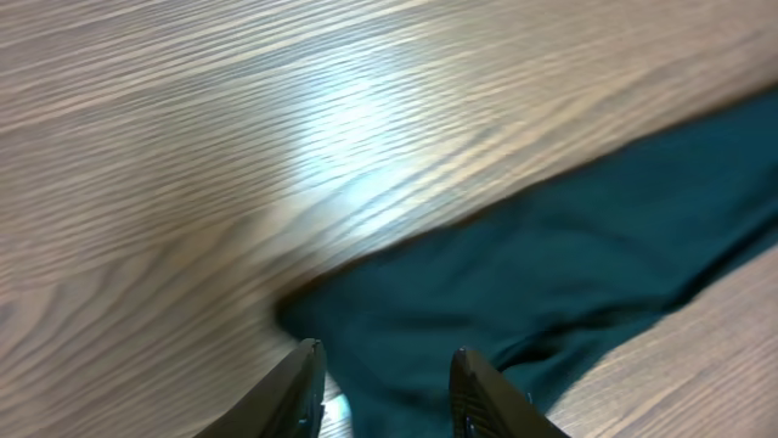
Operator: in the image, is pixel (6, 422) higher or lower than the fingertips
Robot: Pixel (6, 422) is lower in the image.
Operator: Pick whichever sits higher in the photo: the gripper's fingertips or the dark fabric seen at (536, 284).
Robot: In the photo, the dark fabric seen at (536, 284) appears higher than the gripper's fingertips.
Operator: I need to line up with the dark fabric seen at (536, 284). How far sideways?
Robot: Relative to the jaws, the side-to-side position of the dark fabric is 0.116 m right.
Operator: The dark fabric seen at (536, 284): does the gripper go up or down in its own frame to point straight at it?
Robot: To aim directly at the dark fabric seen at (536, 284), the end effector must shift, in its own frame, down.
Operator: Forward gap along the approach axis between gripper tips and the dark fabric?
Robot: Moving straight along its axis, the tool tip reaches the level of the dark fabric after 0.188 m.
